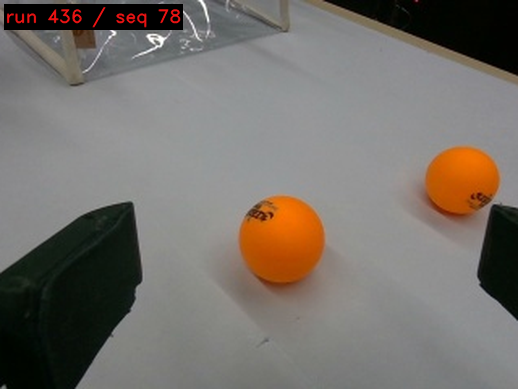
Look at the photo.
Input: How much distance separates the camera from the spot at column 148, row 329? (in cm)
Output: 15.2 centimeters.
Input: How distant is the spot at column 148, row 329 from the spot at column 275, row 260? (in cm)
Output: It comes to 6.2 centimeters.
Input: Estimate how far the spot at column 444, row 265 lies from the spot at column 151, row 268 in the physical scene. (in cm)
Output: I get 15.3 centimeters.
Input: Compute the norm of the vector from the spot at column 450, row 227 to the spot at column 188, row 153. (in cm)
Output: I get 17.2 centimeters.
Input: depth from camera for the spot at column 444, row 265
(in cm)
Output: It's roughly 18.4 centimeters from the lens.
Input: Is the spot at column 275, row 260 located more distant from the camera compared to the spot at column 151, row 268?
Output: No
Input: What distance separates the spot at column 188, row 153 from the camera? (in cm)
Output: Somewhere near 24.0 centimeters.
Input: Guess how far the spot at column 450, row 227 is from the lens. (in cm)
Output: That's 20.3 centimeters.
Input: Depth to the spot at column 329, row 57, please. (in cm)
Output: I'd say 36.8 centimeters.
